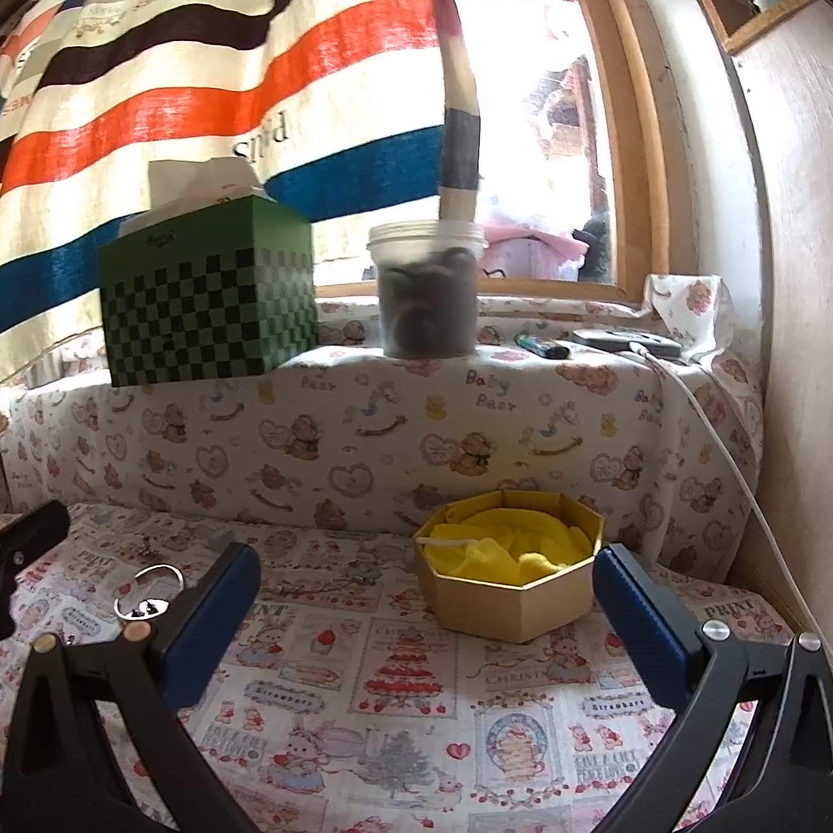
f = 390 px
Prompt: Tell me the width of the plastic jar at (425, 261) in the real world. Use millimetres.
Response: 74

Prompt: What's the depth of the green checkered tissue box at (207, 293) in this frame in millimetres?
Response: 236

